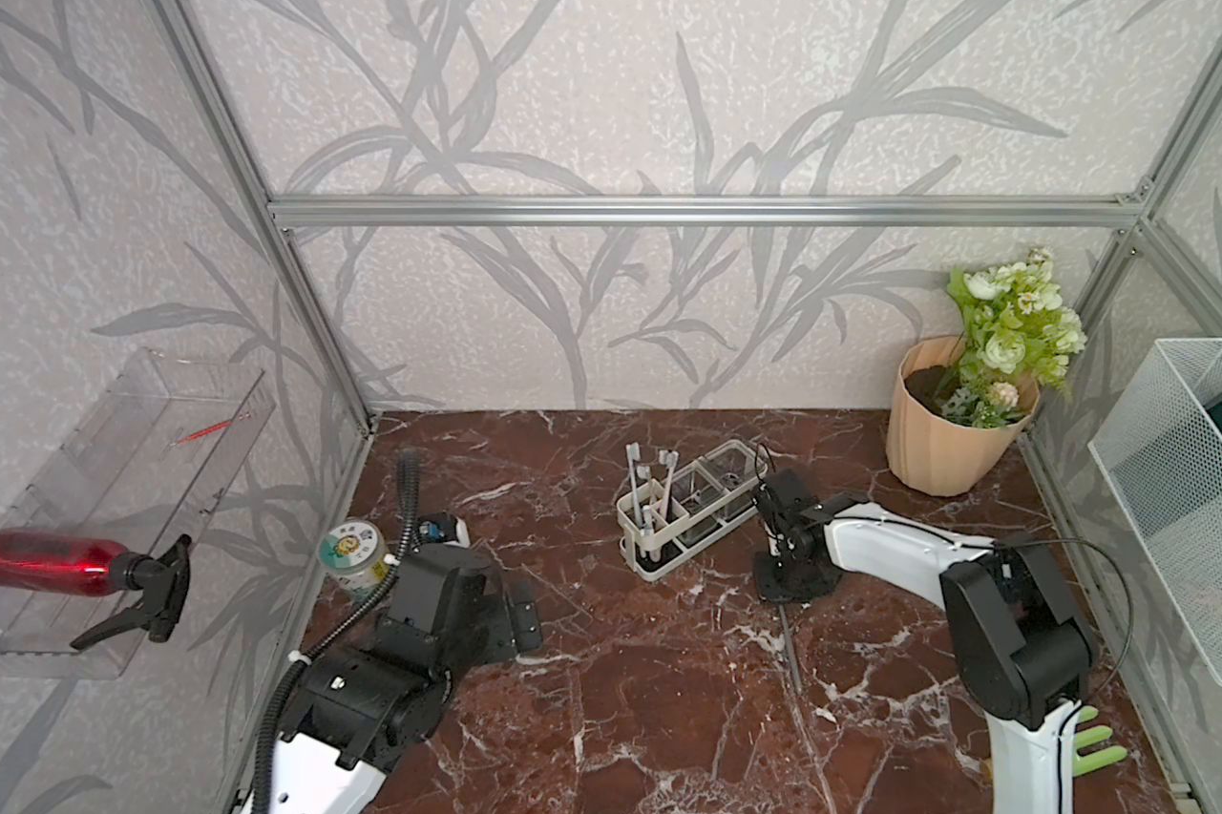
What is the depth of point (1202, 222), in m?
0.89
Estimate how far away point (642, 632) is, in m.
0.97
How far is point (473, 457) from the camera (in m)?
1.18
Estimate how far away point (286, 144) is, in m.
0.91
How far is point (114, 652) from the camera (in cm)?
56.2
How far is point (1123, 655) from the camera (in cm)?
99.7
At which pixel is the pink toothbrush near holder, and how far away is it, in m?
(668, 457), 0.924 m
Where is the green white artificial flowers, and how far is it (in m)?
(1020, 334), 0.933 m
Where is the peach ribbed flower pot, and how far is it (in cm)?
(935, 452), 102.9 cm
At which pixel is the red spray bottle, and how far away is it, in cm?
(73, 564), 55.7 cm
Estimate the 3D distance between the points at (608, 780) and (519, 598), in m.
0.31
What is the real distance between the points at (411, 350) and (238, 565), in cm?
42.5
